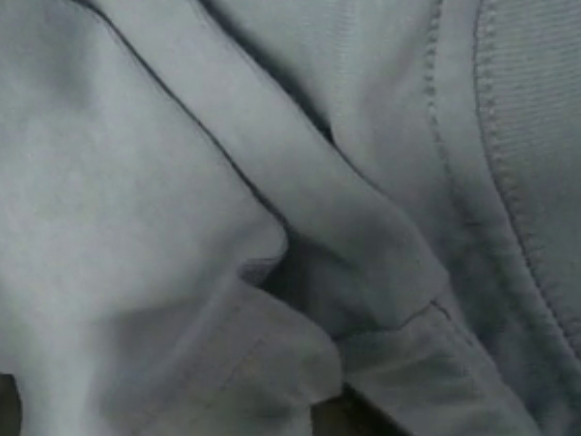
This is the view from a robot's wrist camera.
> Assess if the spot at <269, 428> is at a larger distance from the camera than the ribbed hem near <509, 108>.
Yes
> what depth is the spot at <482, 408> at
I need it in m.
0.139 meters
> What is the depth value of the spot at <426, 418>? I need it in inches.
5.6 inches
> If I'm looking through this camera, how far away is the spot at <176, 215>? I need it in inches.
5.7 inches
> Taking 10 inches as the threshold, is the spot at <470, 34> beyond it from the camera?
No
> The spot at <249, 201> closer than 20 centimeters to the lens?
Yes
